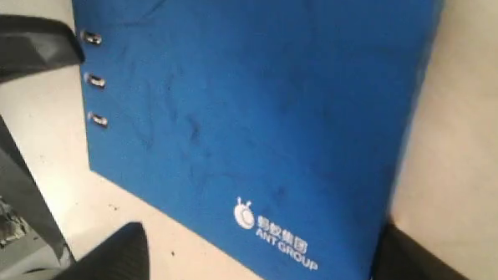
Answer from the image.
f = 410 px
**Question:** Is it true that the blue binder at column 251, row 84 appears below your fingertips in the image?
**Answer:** No.

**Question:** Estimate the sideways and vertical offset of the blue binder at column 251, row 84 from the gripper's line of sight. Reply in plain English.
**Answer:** Lining up the fingers on the blue binder at column 251, row 84 means moving them 0.004 meters to the left and 0.046 meters up.

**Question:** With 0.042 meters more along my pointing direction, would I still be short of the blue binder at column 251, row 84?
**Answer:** no

